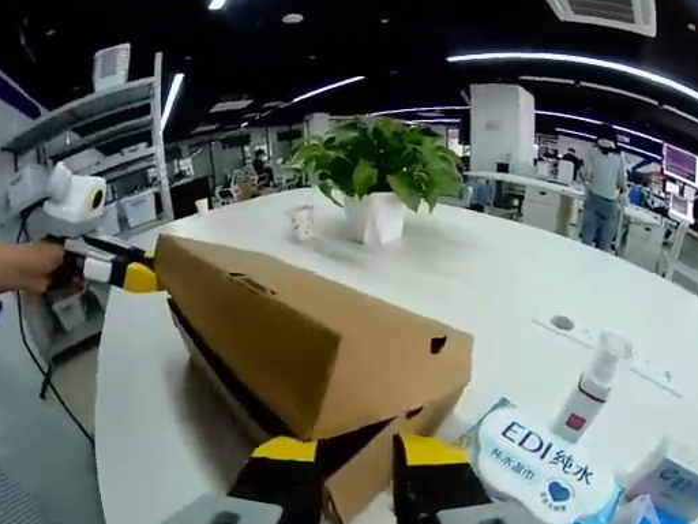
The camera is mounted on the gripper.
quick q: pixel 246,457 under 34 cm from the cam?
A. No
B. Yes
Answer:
B
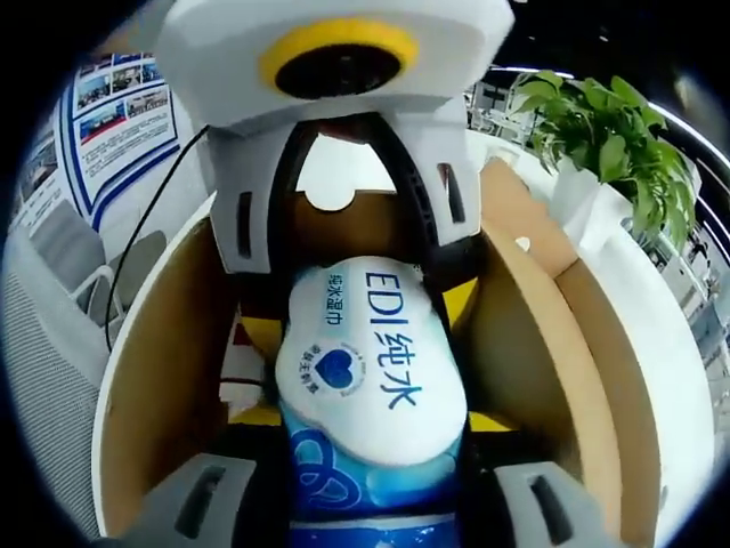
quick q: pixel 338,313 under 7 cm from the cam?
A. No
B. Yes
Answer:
A
